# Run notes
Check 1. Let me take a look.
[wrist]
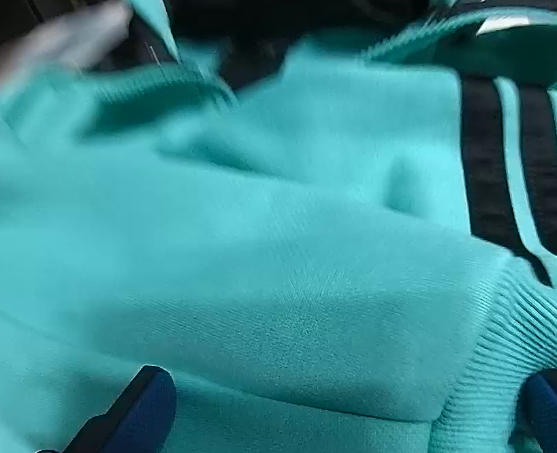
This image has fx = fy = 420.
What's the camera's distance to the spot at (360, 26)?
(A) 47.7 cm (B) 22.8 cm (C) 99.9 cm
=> (B)
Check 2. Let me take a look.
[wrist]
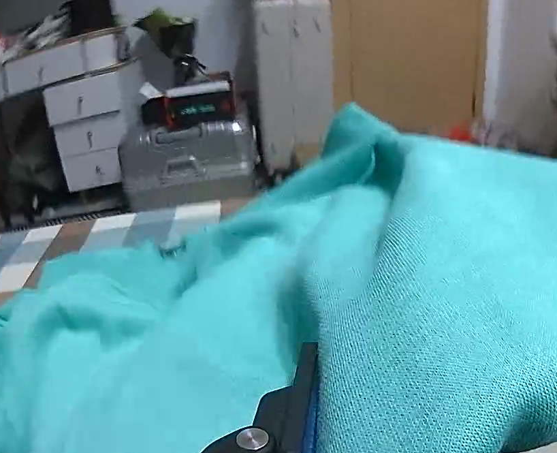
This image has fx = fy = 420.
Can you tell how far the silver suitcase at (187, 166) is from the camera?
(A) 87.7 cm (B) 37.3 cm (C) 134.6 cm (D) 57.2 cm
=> (C)
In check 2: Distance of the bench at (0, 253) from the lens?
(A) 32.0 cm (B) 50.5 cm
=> (B)
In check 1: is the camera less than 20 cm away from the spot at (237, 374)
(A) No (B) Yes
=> (B)
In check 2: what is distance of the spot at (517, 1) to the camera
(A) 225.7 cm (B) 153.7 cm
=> (B)
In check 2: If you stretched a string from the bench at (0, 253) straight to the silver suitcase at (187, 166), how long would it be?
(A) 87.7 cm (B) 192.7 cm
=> (A)
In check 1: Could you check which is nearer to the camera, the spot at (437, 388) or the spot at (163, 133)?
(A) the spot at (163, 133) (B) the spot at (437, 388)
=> (B)
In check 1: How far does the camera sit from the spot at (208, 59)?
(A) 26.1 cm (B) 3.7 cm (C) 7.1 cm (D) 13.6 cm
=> (A)
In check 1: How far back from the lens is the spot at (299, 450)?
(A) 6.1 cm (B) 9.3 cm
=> (B)
